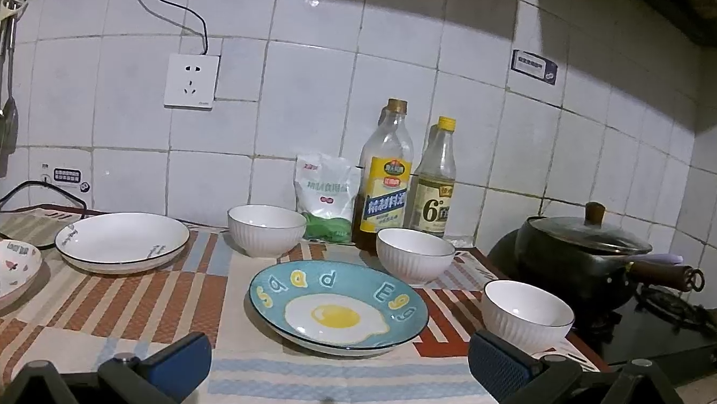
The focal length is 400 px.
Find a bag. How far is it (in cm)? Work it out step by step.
Pixel: (324, 181)
Endpoints: (319, 239), (329, 156)
Span in the image = √((329 - 319)² + (239 - 156)²) = 84 px
Physical span ≈ 14.7 cm
Depth = focal length · physical span / span in the image = 400 · 14.7 / 84 = 70.0 cm
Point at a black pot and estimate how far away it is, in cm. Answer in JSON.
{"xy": [586, 261], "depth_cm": 54.8}
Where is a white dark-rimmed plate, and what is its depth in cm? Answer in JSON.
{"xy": [119, 242], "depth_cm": 53.8}
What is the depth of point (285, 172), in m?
0.690
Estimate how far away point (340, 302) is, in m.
0.476
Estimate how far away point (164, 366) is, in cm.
9.9
